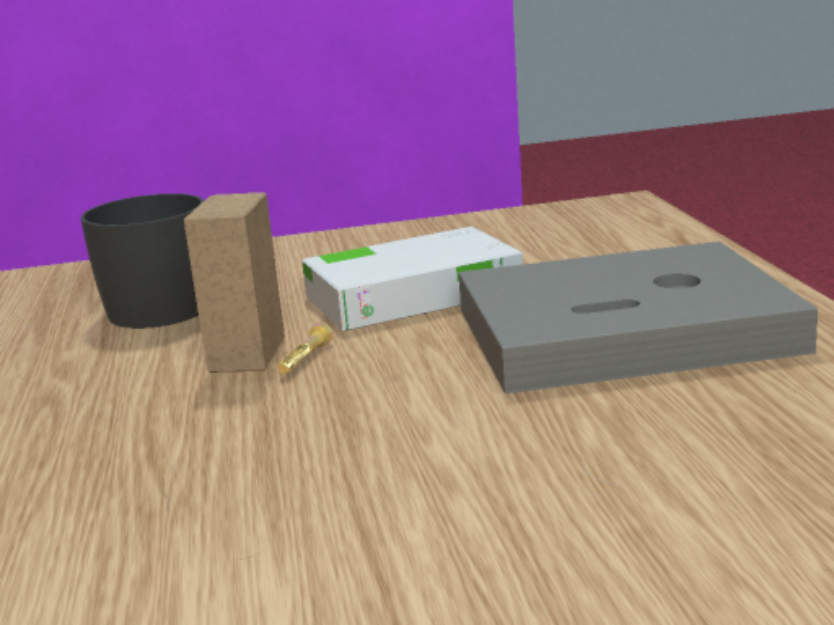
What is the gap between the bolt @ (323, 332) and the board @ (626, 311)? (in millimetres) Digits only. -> 57
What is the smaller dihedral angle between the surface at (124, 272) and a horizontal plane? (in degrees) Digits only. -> 86
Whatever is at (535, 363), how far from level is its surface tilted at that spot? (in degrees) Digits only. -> 90
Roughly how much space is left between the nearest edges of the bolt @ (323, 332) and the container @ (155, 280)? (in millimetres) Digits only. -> 71
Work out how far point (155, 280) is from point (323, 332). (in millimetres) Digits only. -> 86
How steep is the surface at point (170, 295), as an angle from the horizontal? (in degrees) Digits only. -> 83
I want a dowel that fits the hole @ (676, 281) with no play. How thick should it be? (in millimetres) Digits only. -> 19
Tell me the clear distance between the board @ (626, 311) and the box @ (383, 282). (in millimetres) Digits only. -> 6
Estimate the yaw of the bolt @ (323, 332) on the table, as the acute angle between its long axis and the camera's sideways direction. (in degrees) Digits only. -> 70
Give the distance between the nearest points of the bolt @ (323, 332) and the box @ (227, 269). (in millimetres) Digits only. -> 8
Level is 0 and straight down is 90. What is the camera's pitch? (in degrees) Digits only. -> 20
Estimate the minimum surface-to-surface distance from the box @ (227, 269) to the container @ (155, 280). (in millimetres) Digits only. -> 35
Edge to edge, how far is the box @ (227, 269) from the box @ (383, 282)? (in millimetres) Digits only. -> 23
